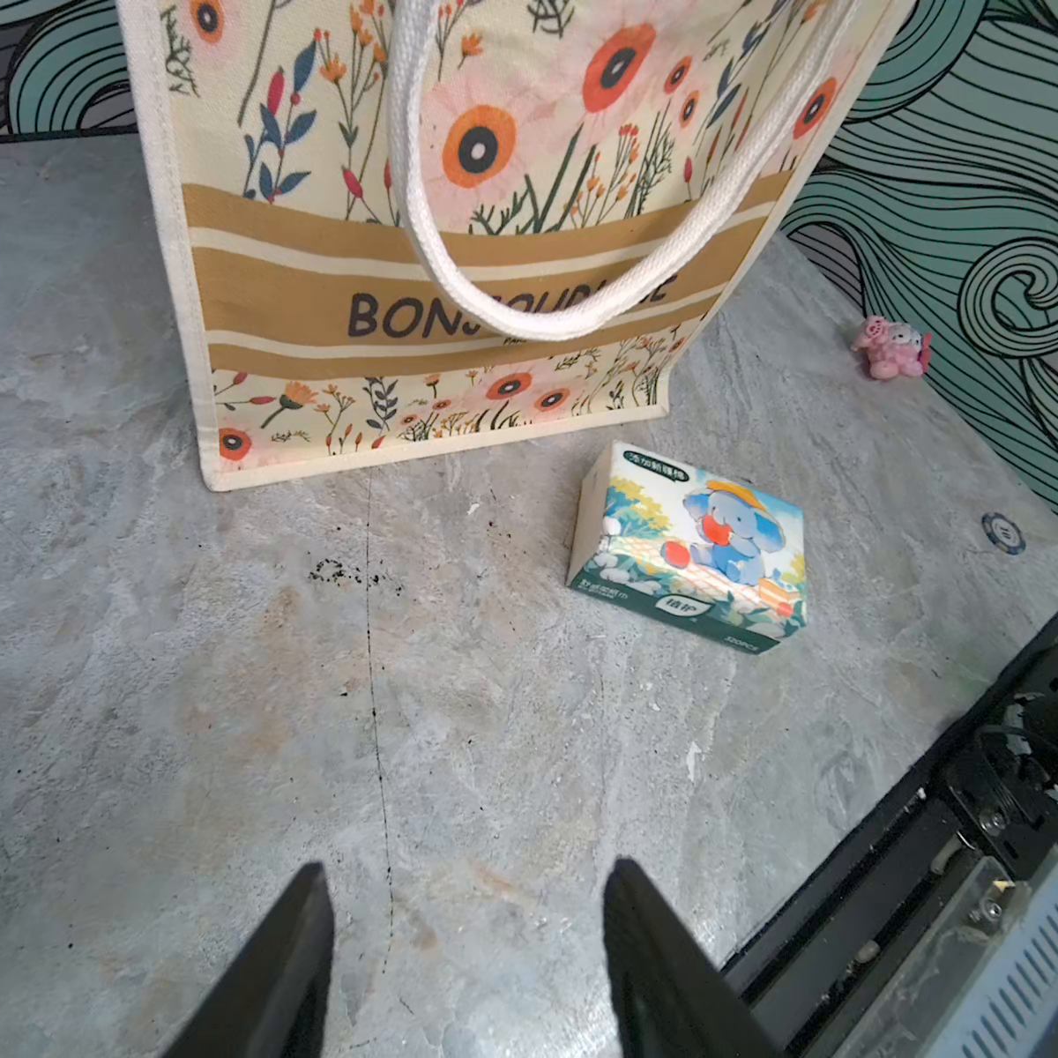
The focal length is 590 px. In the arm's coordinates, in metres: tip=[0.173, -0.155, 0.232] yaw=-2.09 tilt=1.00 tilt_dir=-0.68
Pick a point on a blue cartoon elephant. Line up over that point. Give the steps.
Blue cartoon elephant: pixel (696, 549)
Going straight down, the gripper lands at: (358, 894)
Error right in the picture ≈ 0.189 m
Error up in the picture ≈ 0.174 m
Picture right, in the arm's axes = (cos(yaw), sin(yaw)) = (cos(-2.09), sin(-2.09)) = (-0.496, -0.868)
Picture up, in the arm's axes = (-sin(yaw), cos(yaw)) = (0.868, -0.496)
Move = error right × picture right + error up × picture up = 0.189 × (-0.496, -0.868) + 0.174 × (0.868, -0.496) = (0.057, -0.250) m
Goal = tip + move = (0.173, -0.155) + (0.057, -0.250) = (0.230, -0.405) m
Length of the move = √(0.057² + (-0.250)²) = 0.256 m
Lined up to begin with (within 0.02 m)? 0.256 ≥ 0.02, so no
